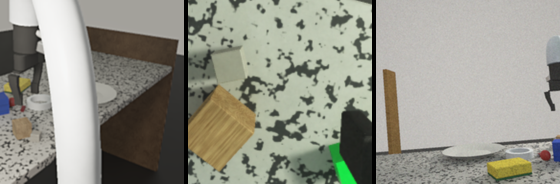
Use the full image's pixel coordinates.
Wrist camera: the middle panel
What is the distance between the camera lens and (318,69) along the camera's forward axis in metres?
0.290

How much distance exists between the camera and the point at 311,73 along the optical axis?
0.955ft

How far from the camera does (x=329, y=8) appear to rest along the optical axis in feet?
0.901

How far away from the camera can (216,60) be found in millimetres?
257

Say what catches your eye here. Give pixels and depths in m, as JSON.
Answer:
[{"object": "cube", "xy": [229, 64], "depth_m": 0.258}]
